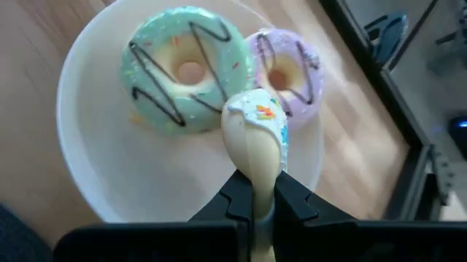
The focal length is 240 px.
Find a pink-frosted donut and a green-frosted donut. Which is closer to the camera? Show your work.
Pink-frosted donut: pixel (288, 73), depth ≈ 19.0 cm
Green-frosted donut: pixel (182, 73), depth ≈ 14.5 cm
Comparison: 14.5 < 19.0
Answer: green-frosted donut
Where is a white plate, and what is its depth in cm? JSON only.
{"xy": [95, 175], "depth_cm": 12.8}
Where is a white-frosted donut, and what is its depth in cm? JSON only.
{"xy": [254, 135], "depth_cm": 8.7}
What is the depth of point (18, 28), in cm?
13.6
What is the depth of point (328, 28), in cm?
30.0
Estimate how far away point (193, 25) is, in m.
0.140
